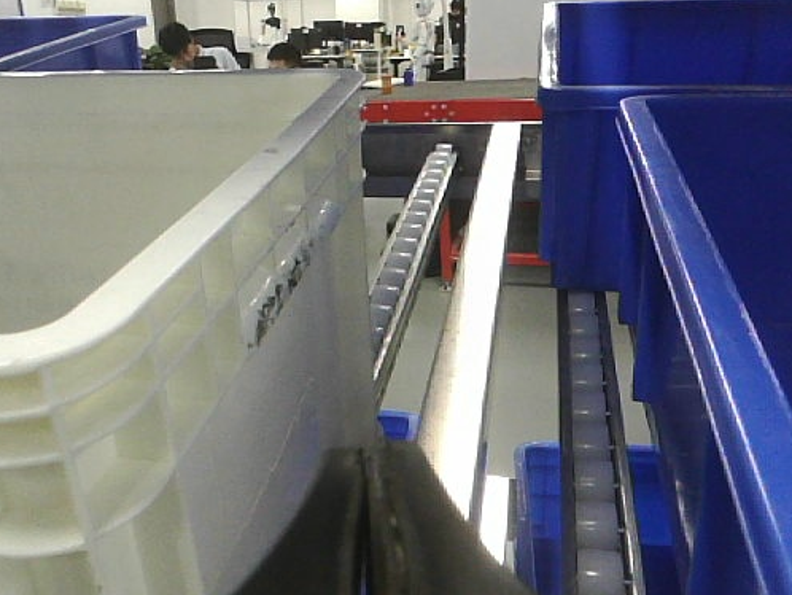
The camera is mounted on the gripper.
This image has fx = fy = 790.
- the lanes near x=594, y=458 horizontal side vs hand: right
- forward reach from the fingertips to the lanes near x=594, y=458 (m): 0.30
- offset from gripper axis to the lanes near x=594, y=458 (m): right 0.14, down 0.19
